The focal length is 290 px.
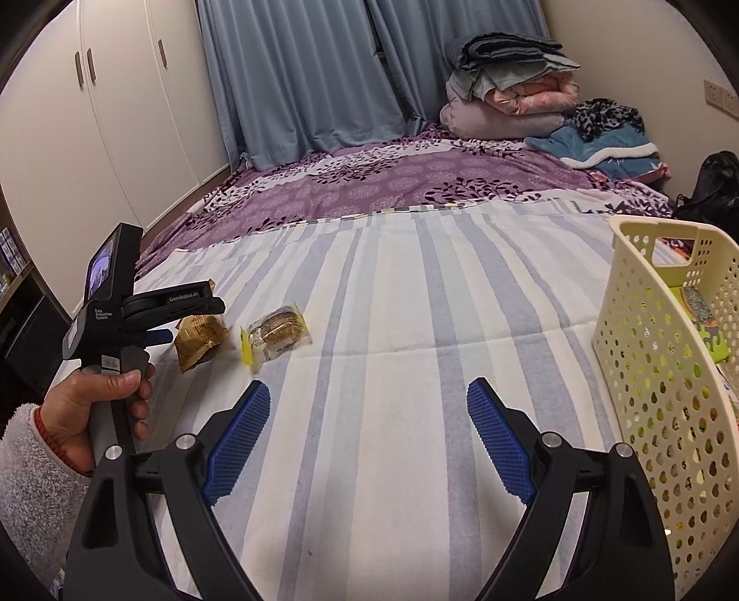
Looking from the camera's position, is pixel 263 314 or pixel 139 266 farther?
pixel 139 266

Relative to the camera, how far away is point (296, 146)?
125.6 centimetres

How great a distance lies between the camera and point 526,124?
88.9cm

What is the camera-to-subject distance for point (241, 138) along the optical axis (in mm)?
1239

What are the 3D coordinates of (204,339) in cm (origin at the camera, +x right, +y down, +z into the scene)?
(-17.0, 3.6, 26.0)

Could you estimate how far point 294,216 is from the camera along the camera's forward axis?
726 mm

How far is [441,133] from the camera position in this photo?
108.0 cm

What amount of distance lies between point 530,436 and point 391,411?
0.126 metres

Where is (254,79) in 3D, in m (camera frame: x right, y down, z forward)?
(-0.579, -1.143, 1.019)

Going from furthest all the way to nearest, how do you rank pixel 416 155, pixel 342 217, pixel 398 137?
1. pixel 398 137
2. pixel 416 155
3. pixel 342 217

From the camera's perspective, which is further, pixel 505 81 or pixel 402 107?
pixel 402 107

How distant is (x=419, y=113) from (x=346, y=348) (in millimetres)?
1367

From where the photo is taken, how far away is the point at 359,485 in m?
0.152

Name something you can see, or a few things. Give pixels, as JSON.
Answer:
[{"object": "cream perforated basket", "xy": [646, 370]}, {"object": "black bag", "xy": [711, 188]}]

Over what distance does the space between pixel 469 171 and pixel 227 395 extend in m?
0.856

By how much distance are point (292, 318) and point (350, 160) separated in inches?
40.21

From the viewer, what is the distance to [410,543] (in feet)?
0.381

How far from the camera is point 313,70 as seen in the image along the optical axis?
1.027 m
